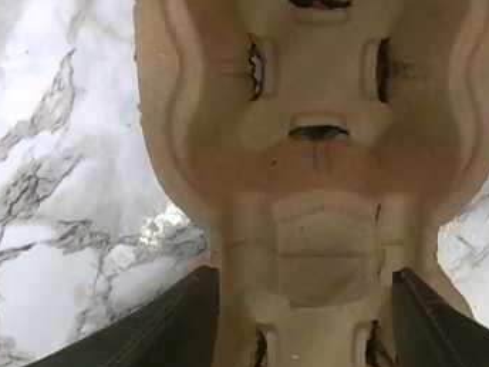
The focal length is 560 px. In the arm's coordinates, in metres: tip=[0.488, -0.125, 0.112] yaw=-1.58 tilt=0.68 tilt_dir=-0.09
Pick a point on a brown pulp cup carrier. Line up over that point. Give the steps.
Brown pulp cup carrier: pixel (321, 7)
Where the gripper would land: (302, 255)
Gap right in the image ≈ 0.008 m
Gap up in the image ≈ 0.078 m
Image right, in the arm's axes = (cos(yaw), sin(yaw)) = (cos(-1.58), sin(-1.58)) = (-0.009, -1.000)
Image up, in the arm's axes = (-sin(yaw), cos(yaw)) = (1.000, -0.009)
Move = gap right · image right + gap up · image up = 0.008 · (-0.009, -1.000) + 0.078 · (1.000, -0.009) = (0.078, -0.009) m
New position = tip + move = (0.488, -0.125) + (0.078, -0.009) = (0.566, -0.134) m
Distance to move = √(0.078² + (-0.009)²) = 0.079 m
Already lined up (within 0.02 m)? 0.079 ≥ 0.02, so no
